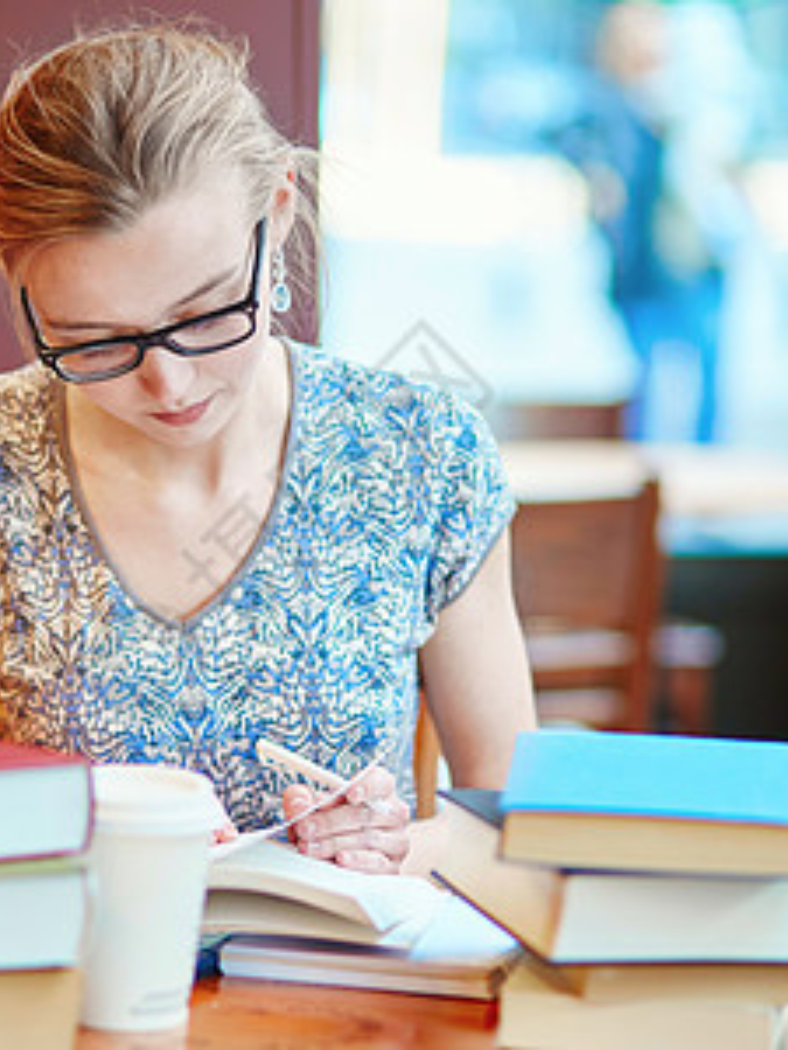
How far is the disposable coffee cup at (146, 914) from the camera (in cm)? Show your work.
Edge pixels: (161, 766), (149, 1033)
True span ≈ 11.9 cm
Span in pixels = √((161 − 149)² + (1033 − 766)²) = 267 px
Focal length ≈ 3840 px
Depth = focal length × true span ÷ span in pixels = 3840 × 11.9 ÷ 267 = 171.1 cm
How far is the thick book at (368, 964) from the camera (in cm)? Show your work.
Edge pixels: (218, 958), (516, 958)
True span ≈ 14.0 cm
Span in pixels = 516 − 218 = 298 px
Depth = focal length × true span ÷ span in pixels = 3840 × 14.0 ÷ 298 = 180.4 cm
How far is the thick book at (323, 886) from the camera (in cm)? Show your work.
Edge pixels: (207, 884), (441, 898)
True span ≈ 11.2 cm
Span in pixels = √((441 − 207)² + (898 − 884)²) = 234 px
Depth = focal length × true span ÷ span in pixels = 3840 × 11.2 ÷ 234 = 183.8 cm
